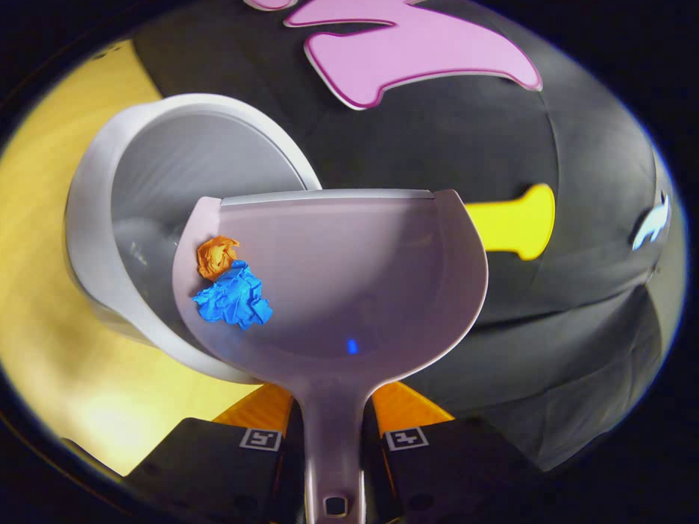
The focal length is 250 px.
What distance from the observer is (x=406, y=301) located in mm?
151

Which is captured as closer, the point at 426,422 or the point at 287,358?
the point at 426,422

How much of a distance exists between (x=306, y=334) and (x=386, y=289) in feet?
0.199

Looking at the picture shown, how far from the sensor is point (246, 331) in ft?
0.453

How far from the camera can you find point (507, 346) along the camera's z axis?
1.323ft

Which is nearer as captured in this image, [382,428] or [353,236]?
[382,428]

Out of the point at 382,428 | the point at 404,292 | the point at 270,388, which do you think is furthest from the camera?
the point at 404,292

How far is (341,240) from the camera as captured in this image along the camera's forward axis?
0.160m

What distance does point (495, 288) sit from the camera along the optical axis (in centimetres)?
33.9

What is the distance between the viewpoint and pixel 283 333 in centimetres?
14.1

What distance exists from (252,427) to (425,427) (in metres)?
0.068

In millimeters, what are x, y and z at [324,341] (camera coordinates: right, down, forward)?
(-15, 56, 141)

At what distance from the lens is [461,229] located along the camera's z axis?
0.493 ft

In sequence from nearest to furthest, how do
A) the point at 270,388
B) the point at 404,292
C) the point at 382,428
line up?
the point at 382,428, the point at 270,388, the point at 404,292

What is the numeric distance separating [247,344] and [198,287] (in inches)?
2.03

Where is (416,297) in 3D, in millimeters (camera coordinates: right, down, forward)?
(45, 27, 152)

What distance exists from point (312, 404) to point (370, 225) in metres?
0.129

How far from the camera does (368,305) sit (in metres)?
0.150

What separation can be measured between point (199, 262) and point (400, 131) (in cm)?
22.8

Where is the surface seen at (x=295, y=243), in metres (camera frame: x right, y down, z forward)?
(-0.036, -0.014, 0.158)

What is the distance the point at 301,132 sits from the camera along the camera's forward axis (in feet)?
0.753

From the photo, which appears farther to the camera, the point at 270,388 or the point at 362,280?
the point at 362,280
